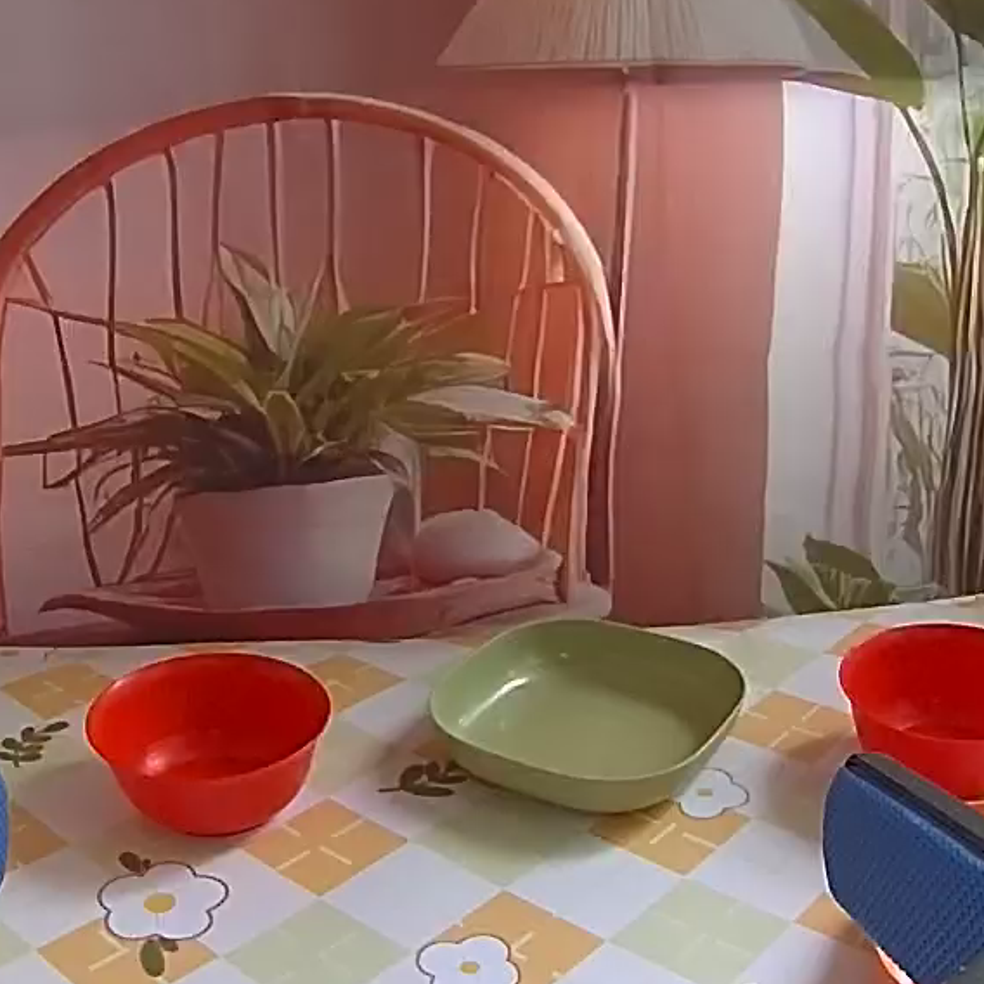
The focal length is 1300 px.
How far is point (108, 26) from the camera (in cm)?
69.0
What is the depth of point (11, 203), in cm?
71.6
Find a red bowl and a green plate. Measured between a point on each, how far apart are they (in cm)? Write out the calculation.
Red bowl: at (208, 742), depth ≈ 65.2 cm
Green plate: at (603, 719), depth ≈ 67.3 cm
Gap across the image ≈ 20.6 cm
Depth gap = 67.3 − 65.2 = 2.1 cm
Straight-line distance = √(gap across the image² + depth gap²) = √(20.6² + 2.1²) = 20.7 cm
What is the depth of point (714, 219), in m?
0.817
